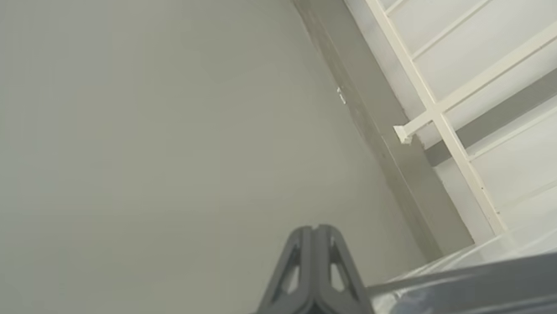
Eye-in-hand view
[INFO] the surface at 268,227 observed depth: 859mm
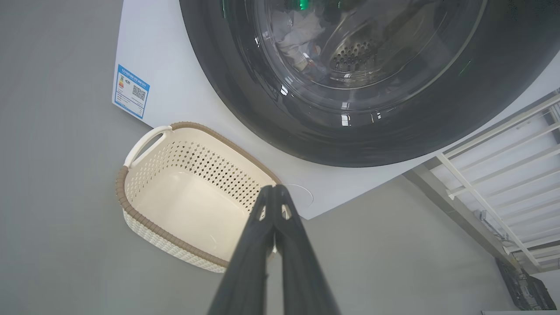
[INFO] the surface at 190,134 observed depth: 429mm
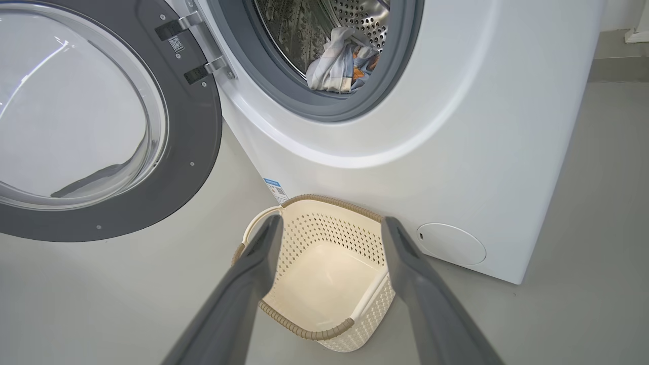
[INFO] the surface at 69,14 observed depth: 301mm
